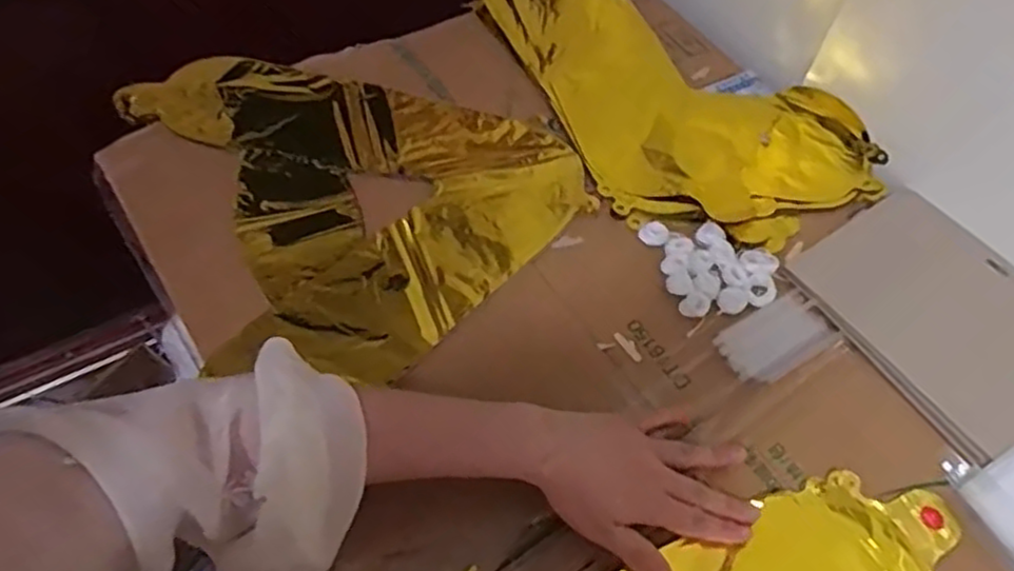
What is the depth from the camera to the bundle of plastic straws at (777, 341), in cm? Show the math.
Edge pixels: (731, 369), (819, 314)
Real span across the view ≈ 7.8 cm
Apparent span = √((819 − 731)² + (369 − 314)²) = 104 px
Focal length ≈ 730 px
Distance = focal length × real span / apparent span = 730 × 7.8 / 104 = 54.8 cm
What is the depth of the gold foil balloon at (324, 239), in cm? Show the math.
Edge pixels: (127, 120), (557, 135)
Real span across the view ≈ 34.6 cm
Apparent span = √((557 − 127)² + (135 − 120)²) = 430 px
Distance = focal length × real span / apparent span = 730 × 34.6 / 430 = 58.7 cm
